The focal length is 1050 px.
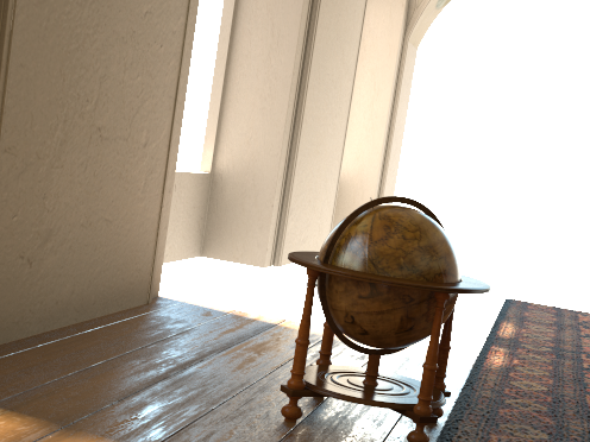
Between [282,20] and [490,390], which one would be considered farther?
[282,20]

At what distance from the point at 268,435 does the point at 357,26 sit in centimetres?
1178

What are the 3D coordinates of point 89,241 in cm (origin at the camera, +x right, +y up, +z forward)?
(-164, -17, 842)

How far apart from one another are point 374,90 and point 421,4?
1.99m

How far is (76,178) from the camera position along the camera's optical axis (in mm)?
8020

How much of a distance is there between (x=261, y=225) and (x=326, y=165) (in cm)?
263

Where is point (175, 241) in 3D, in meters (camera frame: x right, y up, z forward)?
(-1.50, -0.26, 13.26)

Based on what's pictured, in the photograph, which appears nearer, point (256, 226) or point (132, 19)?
point (132, 19)

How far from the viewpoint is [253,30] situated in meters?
14.0

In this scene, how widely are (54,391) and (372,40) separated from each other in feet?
53.5

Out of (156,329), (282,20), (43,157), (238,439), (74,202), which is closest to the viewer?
(238,439)

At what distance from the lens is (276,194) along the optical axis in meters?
14.1

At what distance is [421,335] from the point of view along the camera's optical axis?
6400 mm

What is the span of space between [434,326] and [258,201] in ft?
26.6

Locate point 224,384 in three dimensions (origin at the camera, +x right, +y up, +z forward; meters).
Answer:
(-0.48, -1.10, 7.07)

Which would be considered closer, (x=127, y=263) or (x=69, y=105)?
(x=69, y=105)

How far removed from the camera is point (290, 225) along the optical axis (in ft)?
48.5

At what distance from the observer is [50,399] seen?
6054 millimetres

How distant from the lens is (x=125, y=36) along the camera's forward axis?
27.8 feet

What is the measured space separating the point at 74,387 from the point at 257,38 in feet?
27.6

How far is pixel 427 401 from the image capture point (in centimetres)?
615

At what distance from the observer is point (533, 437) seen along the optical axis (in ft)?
22.2

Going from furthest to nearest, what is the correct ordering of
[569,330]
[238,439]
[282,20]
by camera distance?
[282,20], [569,330], [238,439]
